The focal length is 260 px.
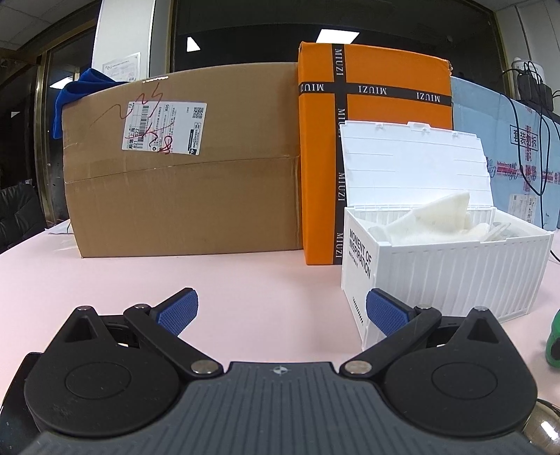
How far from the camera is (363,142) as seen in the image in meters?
0.272

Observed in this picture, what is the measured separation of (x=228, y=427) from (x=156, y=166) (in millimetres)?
376

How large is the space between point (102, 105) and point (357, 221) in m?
0.409

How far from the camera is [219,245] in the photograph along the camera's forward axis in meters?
0.399

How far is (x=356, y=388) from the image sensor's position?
52 millimetres

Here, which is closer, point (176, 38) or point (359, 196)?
point (359, 196)

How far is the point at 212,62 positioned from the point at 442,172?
3.811 meters

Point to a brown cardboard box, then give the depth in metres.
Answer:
(182,165), 0.350 metres

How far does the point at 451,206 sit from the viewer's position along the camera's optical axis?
24.7 centimetres

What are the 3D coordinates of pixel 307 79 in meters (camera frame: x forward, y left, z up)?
(0.272, -0.031, 0.175)

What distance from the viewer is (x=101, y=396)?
0.134 ft

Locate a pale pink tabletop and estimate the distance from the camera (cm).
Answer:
(263, 276), 33.2 cm

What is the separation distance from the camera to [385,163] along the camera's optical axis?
10.61 inches

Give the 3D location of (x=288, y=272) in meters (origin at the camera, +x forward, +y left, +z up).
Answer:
(0.341, -0.010, -0.058)

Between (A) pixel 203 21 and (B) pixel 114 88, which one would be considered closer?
(B) pixel 114 88

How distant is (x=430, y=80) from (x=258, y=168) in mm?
267

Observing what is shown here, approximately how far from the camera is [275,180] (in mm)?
365

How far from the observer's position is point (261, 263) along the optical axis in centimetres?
37.3

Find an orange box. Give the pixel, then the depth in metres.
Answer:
[374, 115], 0.281 metres

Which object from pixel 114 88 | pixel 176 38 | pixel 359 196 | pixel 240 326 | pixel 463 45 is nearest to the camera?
pixel 240 326
